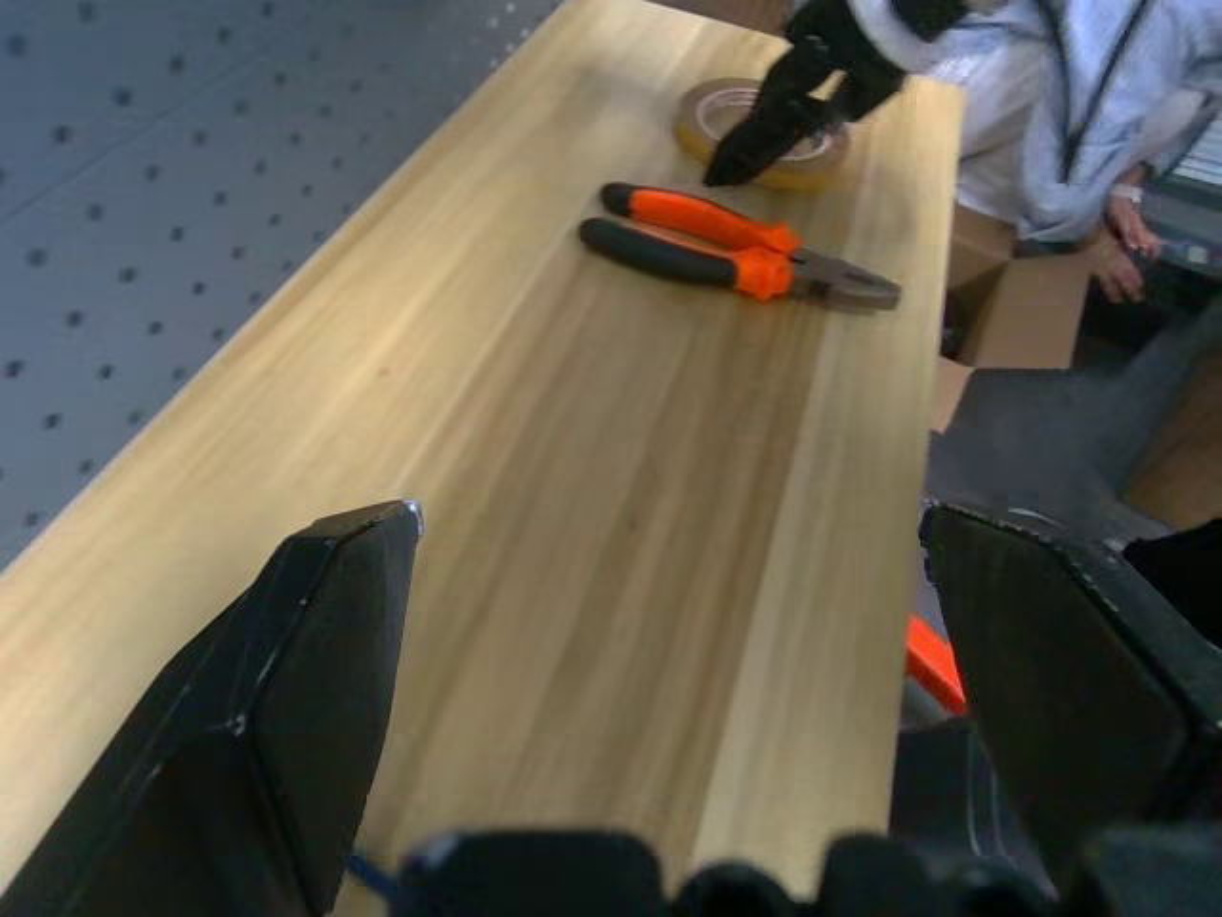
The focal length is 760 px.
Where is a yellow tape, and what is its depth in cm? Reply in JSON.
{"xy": [715, 106], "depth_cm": 44.6}
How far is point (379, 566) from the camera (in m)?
0.086
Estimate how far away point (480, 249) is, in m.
0.352
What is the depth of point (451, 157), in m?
0.390
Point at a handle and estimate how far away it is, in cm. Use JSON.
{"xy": [690, 214], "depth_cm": 37.3}
